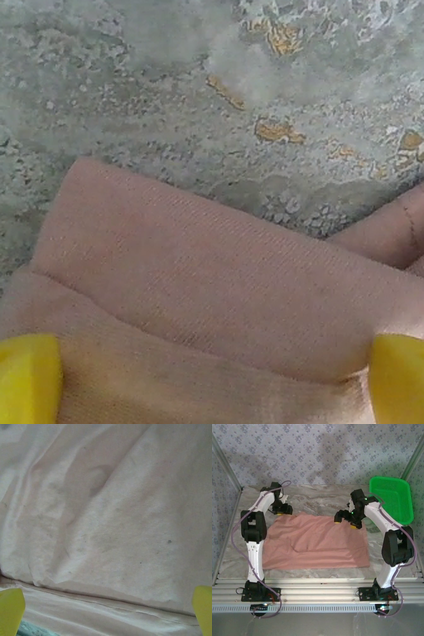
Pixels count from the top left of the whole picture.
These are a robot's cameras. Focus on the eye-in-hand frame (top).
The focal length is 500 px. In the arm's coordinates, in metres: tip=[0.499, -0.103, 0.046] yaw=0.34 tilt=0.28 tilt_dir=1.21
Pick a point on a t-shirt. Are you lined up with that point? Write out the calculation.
T-shirt: pixel (215, 290)
Going straight down, the gripper lands at: (215, 362)
Gap right in the picture ≈ 0.001 m
Gap up in the picture ≈ 0.014 m
Picture right, in the arm's axes = (cos(yaw), sin(yaw)) = (cos(0.34), sin(0.34)) = (0.943, 0.333)
Picture up, in the arm's axes = (-sin(yaw), cos(yaw)) = (-0.333, 0.943)
Move = gap right × picture right + gap up × picture up = 0.001 × (0.943, 0.333) + 0.014 × (-0.333, 0.943) = (-0.004, 0.014) m
Goal = tip + move = (0.499, -0.103) + (-0.004, 0.014) = (0.495, -0.089) m
Length of the move = √((-0.004)² + 0.014²) = 0.015 m
Lined up (within 0.02 m)? 0.015 < 0.02, so yes
